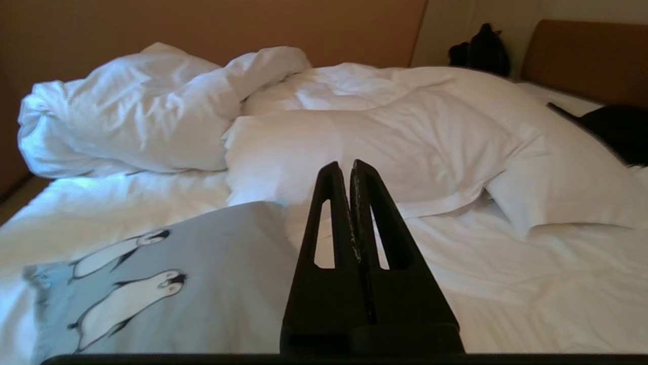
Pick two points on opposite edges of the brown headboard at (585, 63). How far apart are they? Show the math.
Real size ≈ 33.1 cm
Edge pixels: (584, 96), (588, 22)
Size in pixels = √((588 - 584)² + (96 - 22)²) = 74 px
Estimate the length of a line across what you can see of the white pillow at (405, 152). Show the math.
Real size ≈ 69.8 cm
Edge pixels: (228, 165), (517, 145)
Size in pixels = √((517 - 228)² + (165 - 145)²) = 290 px
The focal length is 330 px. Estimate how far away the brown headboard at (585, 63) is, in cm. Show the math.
Distance from the camera = focal length × real size / size in pixels = 330 × 33.1 / 74 = 147.6 cm
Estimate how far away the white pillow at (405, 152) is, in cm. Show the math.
Distance from the camera = focal length × real size / size in pixels = 330 × 69.8 / 290 = 79.4 cm
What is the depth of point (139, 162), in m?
0.80
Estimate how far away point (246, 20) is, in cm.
194.9
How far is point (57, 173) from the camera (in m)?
0.83
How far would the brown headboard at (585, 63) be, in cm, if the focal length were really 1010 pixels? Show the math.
Distance from the camera = focal length × real size / size in pixels = 1010 × 33.1 / 74 = 451.8 cm
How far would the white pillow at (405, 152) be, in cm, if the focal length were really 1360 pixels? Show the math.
Distance from the camera = focal length × real size / size in pixels = 1360 × 69.8 / 290 = 327.3 cm
